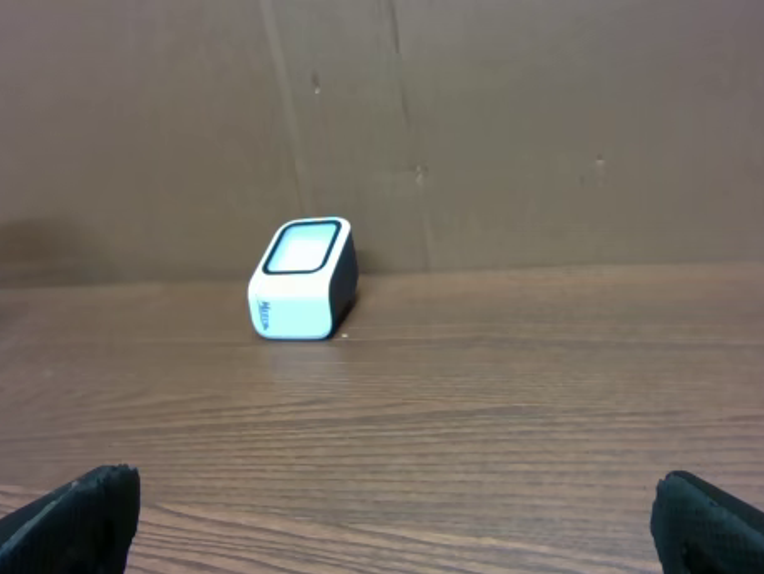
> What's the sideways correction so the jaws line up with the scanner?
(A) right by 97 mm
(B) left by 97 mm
(B) left by 97 mm
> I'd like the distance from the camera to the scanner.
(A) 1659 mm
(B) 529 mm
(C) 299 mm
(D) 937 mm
(B) 529 mm
